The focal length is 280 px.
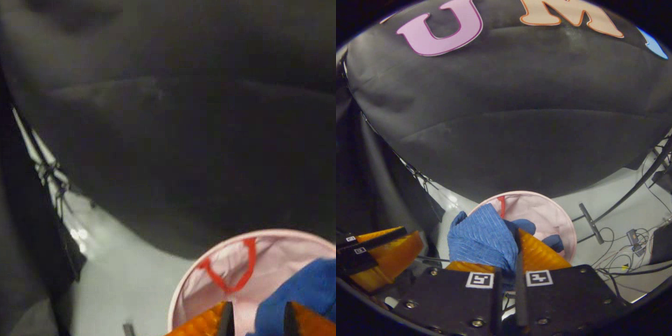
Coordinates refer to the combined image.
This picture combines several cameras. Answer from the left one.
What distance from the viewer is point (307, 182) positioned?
56.0cm

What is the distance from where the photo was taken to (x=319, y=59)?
39.6 centimetres

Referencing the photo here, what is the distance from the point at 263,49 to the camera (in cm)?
40.9

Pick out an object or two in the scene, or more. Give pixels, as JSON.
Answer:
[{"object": "pink laundry hamper", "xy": [228, 258]}]

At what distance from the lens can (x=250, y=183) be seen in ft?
2.03

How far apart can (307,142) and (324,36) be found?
0.819 ft

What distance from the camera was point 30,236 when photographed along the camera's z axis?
664 millimetres

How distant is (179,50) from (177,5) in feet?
0.29

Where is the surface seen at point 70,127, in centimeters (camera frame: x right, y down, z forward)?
(-22.3, -10.3, 59.3)

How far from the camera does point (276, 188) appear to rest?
0.60 meters

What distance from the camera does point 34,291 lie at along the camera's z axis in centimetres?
63.5

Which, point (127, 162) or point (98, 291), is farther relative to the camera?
point (98, 291)

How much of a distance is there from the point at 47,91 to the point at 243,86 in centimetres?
39.2

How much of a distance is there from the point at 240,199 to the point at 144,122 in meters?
0.31

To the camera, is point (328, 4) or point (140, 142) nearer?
point (328, 4)

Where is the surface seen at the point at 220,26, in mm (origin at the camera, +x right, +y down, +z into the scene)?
(63, -261, 394)

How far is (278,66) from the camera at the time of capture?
0.43 meters

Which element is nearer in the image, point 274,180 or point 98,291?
point 274,180
